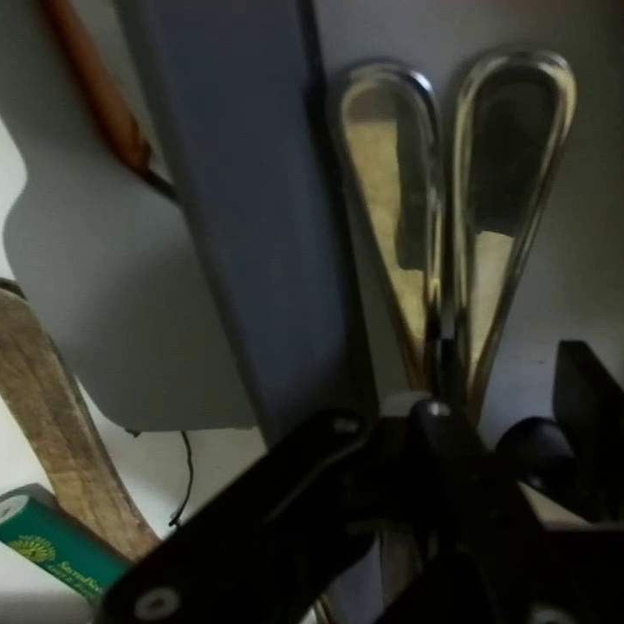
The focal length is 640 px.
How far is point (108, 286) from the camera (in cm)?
16.5
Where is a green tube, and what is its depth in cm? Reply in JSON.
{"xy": [28, 525], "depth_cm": 23.3}
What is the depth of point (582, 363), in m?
0.150
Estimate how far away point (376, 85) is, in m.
0.131
